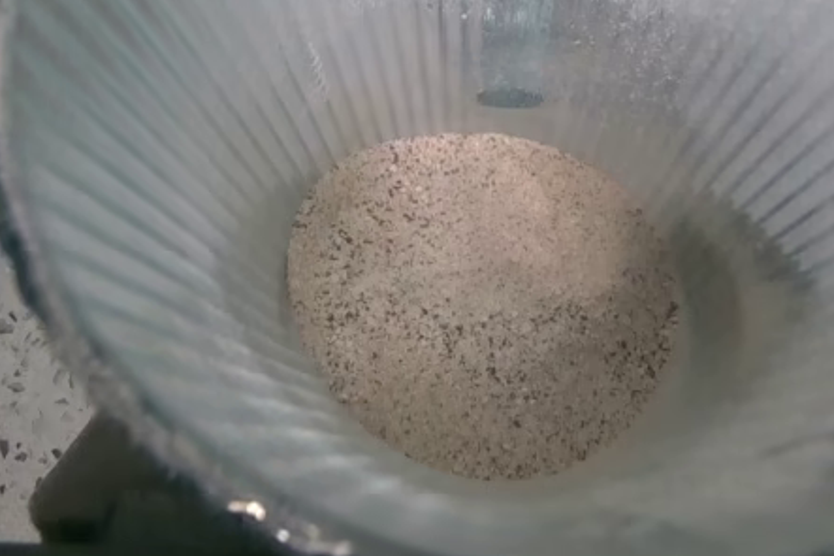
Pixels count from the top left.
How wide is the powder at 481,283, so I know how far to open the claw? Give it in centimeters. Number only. 8.4
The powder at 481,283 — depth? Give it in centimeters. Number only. 13.6
